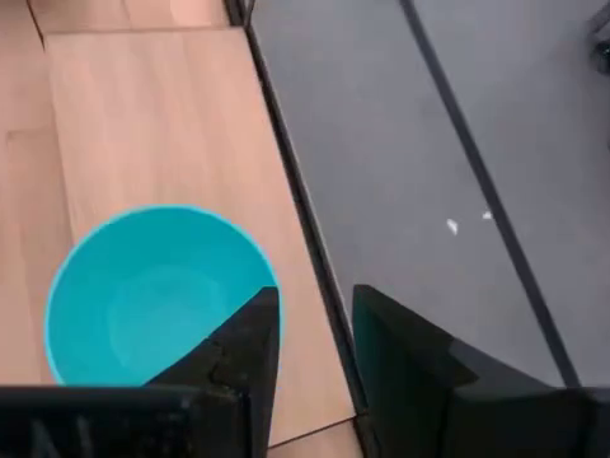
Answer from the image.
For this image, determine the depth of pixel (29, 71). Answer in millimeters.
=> Maybe 395 mm.
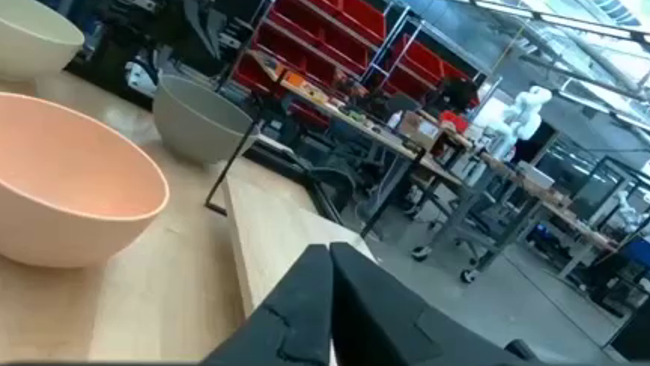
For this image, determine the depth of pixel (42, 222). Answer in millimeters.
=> Maybe 257 mm.
